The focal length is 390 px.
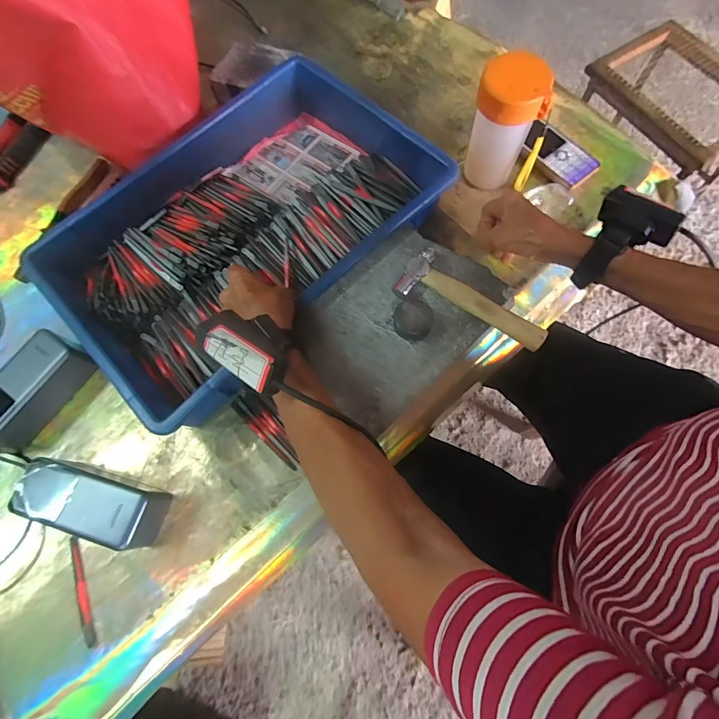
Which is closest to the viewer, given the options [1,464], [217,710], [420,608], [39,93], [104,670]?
[420,608]

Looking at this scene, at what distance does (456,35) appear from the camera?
591 millimetres

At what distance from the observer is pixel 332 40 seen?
2.001 ft

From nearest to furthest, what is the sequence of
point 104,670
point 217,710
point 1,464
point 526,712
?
point 526,712
point 104,670
point 1,464
point 217,710

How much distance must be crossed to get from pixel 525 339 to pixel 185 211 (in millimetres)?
430

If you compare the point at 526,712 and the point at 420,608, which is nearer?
the point at 526,712

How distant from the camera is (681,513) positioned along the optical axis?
252mm

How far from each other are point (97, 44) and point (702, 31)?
1836mm

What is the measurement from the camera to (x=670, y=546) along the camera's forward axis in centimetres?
23.8

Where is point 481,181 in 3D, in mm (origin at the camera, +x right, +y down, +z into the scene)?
(158, -231, 507)

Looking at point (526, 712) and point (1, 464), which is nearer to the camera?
point (526, 712)

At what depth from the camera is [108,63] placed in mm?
411

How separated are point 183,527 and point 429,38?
75.9 centimetres

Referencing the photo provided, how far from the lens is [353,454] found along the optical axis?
0.257m

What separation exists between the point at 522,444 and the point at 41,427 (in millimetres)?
893

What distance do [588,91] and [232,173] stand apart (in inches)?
34.99

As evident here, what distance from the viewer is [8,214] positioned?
54.1 centimetres

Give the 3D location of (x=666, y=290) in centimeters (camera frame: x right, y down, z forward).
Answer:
(27.2, -6.1, 34.5)

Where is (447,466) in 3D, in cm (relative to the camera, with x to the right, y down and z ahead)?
(10.9, 13.1, 48.1)

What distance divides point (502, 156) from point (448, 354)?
0.878 ft

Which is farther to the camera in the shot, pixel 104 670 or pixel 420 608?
pixel 104 670

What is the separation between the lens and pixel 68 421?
1.449 feet

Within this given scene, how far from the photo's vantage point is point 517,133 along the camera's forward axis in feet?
1.450
